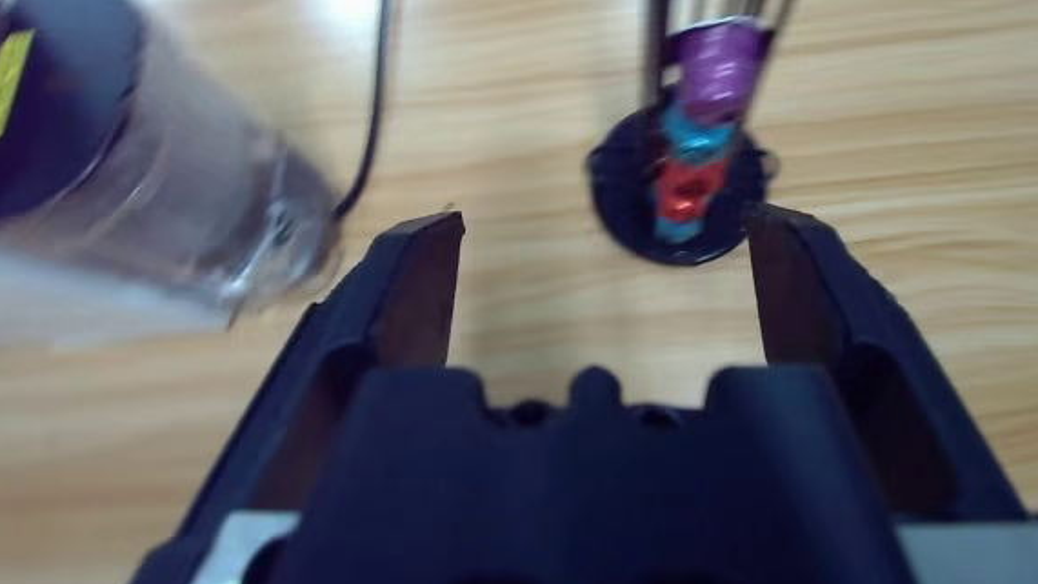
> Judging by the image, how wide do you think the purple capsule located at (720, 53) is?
2.5 cm
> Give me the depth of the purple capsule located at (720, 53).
17.7 cm
